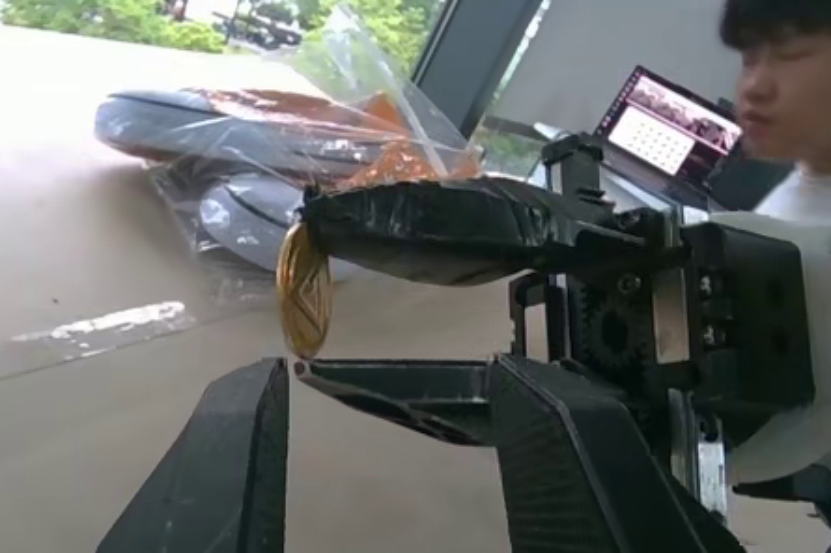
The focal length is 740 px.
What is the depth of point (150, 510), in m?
0.07
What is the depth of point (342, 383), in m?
0.14
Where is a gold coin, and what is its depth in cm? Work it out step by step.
Location: (303, 269)
Endpoints: (304, 225), (304, 357)
Size in the image = 357 − 225 = 132 px
Actual size ≈ 2.5 cm
Depth = focal length × actual size / size in the image = 740 × 2.5 / 132 = 14.0 cm
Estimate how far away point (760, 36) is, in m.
0.88
